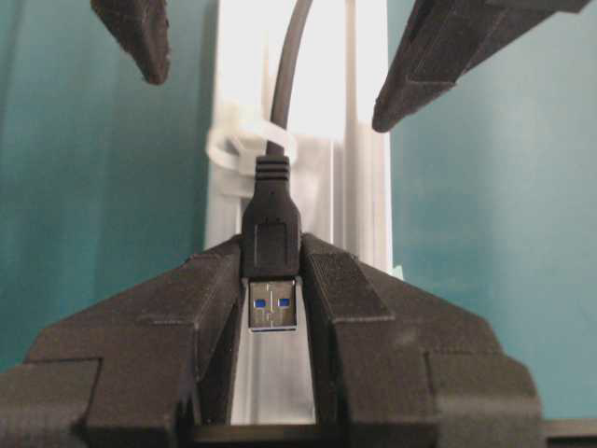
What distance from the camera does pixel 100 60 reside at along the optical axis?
0.239 m

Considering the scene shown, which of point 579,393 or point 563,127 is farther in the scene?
point 563,127

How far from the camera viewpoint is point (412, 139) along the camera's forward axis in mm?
229

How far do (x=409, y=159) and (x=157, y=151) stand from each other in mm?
97

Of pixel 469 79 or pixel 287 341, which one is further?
pixel 469 79

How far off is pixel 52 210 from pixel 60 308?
0.122 ft

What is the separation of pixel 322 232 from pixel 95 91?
110mm

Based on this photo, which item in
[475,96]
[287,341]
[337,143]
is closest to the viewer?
[287,341]

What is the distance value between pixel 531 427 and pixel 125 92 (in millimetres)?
205

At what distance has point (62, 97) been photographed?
0.235 meters

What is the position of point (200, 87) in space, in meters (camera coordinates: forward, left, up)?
(0.235, 0.035, 0.053)

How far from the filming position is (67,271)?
0.712ft

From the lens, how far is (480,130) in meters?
0.230

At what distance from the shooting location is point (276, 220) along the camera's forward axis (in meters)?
0.159

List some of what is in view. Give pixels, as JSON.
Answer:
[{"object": "USB cable", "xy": [271, 224]}]

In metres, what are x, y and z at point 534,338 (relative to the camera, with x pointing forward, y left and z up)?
(0.209, -0.087, -0.042)

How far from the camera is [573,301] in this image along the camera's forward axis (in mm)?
212

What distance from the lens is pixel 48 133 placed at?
23.1cm
